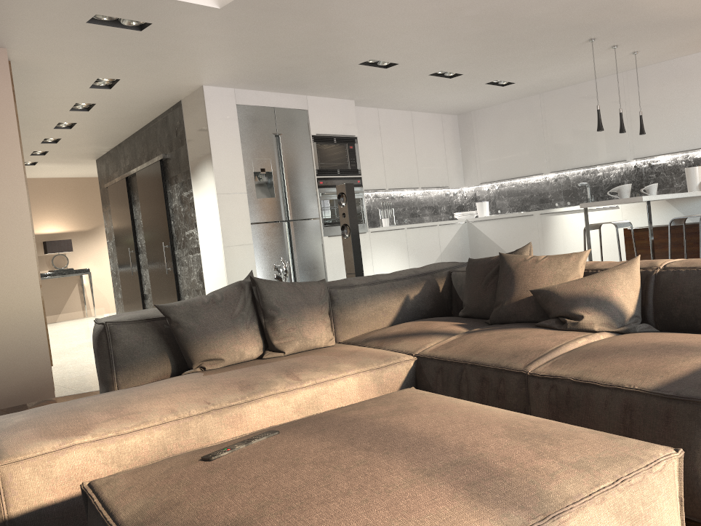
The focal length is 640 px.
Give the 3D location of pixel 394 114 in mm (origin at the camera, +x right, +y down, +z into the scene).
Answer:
(575, -1920, 8268)

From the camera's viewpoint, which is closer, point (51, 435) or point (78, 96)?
point (51, 435)

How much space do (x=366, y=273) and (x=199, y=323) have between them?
472 cm

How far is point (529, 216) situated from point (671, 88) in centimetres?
221

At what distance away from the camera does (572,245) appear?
754 cm

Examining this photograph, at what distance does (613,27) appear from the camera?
5.36m

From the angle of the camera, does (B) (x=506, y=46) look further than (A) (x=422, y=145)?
No

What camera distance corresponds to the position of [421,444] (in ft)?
4.77

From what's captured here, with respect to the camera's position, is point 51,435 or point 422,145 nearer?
point 51,435

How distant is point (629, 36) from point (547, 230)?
8.82 feet

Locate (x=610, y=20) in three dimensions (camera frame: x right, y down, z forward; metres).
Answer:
(2.17, -2.04, 5.15)

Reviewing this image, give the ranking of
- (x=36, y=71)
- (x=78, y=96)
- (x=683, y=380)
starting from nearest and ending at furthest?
(x=683, y=380) → (x=36, y=71) → (x=78, y=96)

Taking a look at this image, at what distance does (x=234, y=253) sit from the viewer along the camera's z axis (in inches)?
252

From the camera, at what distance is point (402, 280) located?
365cm

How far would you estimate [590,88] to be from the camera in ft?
24.6

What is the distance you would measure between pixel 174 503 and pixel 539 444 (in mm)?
801

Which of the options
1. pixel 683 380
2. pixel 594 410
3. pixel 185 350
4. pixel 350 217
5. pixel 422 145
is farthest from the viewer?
pixel 422 145

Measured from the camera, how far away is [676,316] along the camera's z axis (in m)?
2.49

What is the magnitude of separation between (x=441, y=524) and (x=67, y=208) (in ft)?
39.6

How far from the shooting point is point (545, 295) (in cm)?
276

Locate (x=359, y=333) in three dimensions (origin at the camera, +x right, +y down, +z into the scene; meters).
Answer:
(0.05, 0.38, 3.45)

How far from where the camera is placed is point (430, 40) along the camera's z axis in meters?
5.35

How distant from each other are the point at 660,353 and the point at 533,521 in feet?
3.70
